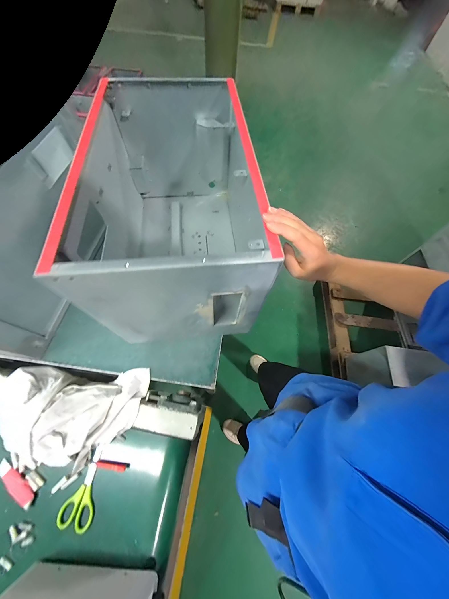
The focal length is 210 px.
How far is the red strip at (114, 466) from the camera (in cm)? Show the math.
Edge pixels: (96, 463), (129, 467)
Real span across the view ~ 6.4 cm
Span in the image = sqrt((129 - 96)**2 + (467 - 463)**2) = 33 px
Distance = focal length * real span / span in the image = 210 * 6.4 / 33 = 40.7 cm
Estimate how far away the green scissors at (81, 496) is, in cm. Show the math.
Edge pixels: (102, 449), (56, 526)
Real span across the view ~ 16.8 cm
Span in the image = sqrt((102 - 56)**2 + (526 - 449)**2) = 90 px
Distance = focal length * real span / span in the image = 210 * 16.8 / 90 = 39.2 cm
